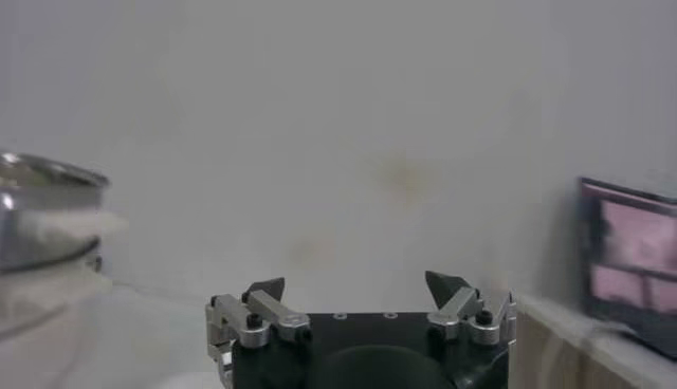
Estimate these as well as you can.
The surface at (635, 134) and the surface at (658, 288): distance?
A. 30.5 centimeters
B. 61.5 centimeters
A
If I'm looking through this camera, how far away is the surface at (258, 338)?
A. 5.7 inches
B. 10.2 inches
A
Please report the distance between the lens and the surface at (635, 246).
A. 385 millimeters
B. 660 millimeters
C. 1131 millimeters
B
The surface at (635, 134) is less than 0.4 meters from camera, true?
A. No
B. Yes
A
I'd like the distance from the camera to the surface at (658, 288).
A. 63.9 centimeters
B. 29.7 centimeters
A
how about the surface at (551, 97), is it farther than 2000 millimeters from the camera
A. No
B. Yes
A
